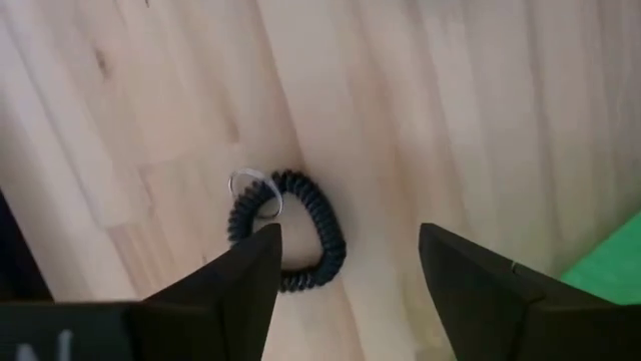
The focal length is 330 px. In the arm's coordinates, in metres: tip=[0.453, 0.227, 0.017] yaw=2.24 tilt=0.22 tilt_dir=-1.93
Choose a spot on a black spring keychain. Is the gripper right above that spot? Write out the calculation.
Black spring keychain: at (326, 226)
Spot straight below the gripper: (354, 226)
Offset right in the picture ≈ -0.011 m
Offset up in the picture ≈ 0.001 m
Picture right, in the arm's axes = (cos(yaw), sin(yaw)) = (cos(2.24), sin(2.24)) = (-0.620, 0.784)
Picture up, in the arm's axes = (-sin(yaw), cos(yaw)) = (-0.784, -0.620)
Move = offset right × picture right + offset up × picture up = -0.011 × (-0.620, 0.784) + 0.001 × (-0.784, -0.620) = (0.006, -0.009) m
Goal = tip + move = (0.453, 0.227) + (0.006, -0.009) = (0.459, 0.218) m
Distance to move = √(0.006² + (-0.009)²) = 0.011 m
Lined up (within 0.02 m)? 0.011 < 0.02, so yes
